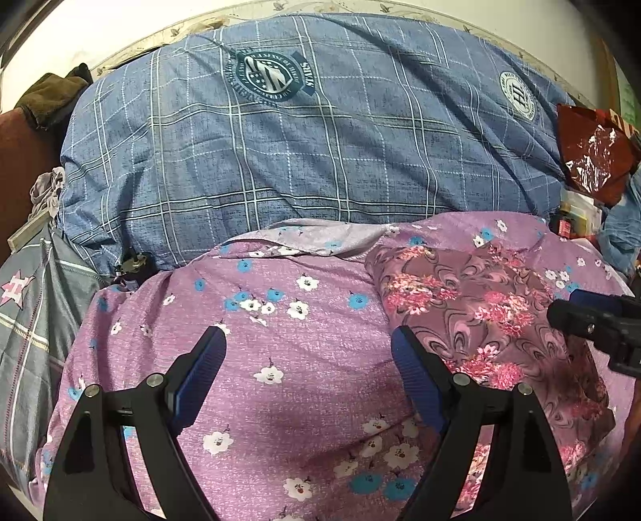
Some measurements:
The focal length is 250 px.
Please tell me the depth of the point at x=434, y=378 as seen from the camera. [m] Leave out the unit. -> 0.071
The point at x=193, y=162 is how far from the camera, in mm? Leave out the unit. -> 327
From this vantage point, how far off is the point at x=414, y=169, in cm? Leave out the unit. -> 33.3
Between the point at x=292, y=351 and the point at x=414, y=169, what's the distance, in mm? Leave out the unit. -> 308
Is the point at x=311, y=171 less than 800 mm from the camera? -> yes
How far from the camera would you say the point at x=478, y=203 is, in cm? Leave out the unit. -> 35.6
